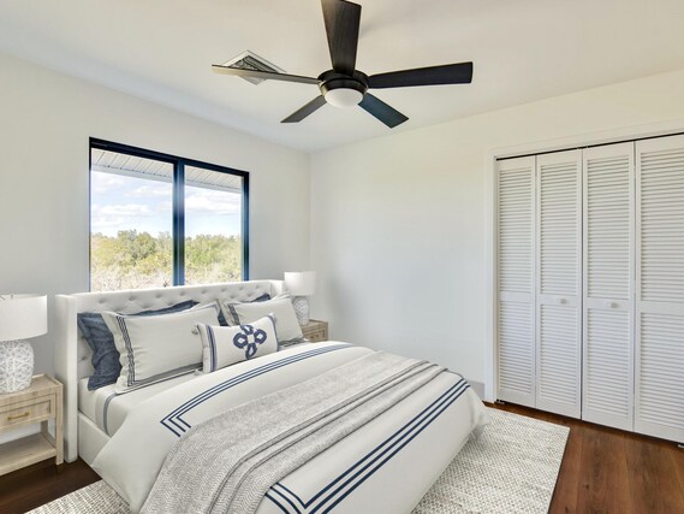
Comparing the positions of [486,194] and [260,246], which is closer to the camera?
[486,194]

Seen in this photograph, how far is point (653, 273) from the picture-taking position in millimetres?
2632

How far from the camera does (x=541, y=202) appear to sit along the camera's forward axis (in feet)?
10.1

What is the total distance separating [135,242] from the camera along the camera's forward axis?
313 cm

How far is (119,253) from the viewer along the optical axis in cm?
306

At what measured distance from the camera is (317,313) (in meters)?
4.59

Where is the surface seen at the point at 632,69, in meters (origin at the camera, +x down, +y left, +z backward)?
(-1.29, -2.01, -2.48)

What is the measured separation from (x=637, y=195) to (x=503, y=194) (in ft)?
3.19

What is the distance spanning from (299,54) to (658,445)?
363cm

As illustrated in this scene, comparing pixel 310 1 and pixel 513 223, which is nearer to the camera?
pixel 310 1

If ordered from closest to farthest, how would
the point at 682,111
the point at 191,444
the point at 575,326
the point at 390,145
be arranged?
the point at 191,444 < the point at 682,111 < the point at 575,326 < the point at 390,145

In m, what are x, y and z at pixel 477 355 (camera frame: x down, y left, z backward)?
(0.92, -1.27, -3.39)

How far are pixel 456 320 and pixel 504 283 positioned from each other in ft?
1.88

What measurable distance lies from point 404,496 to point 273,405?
0.76 m

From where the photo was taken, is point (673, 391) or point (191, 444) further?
point (673, 391)

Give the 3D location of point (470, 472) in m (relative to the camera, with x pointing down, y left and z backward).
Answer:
(1.32, -0.79, -2.23)

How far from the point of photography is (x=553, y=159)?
3030 mm

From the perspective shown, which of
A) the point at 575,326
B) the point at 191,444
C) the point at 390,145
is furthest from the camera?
the point at 390,145

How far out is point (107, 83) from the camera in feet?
9.26

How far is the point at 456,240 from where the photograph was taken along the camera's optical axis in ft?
11.5

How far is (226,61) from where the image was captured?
2.46 meters

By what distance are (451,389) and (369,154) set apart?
2.71m

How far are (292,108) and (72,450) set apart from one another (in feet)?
9.66
